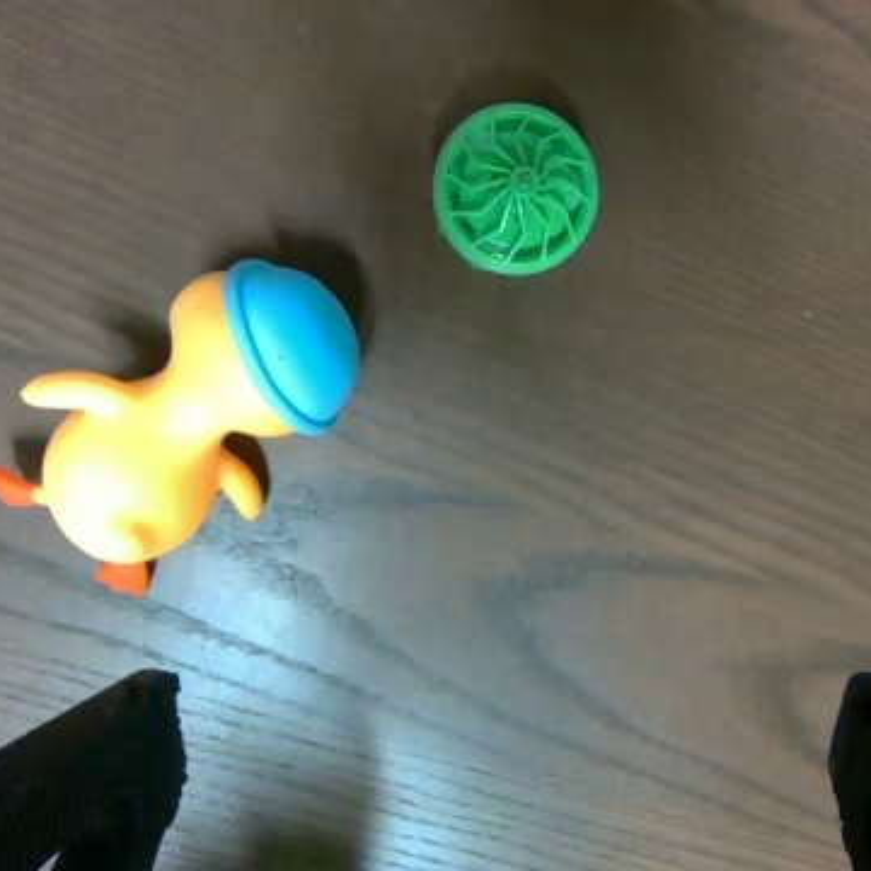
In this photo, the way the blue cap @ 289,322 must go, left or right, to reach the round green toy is right.
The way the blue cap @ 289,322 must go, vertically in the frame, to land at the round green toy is up.
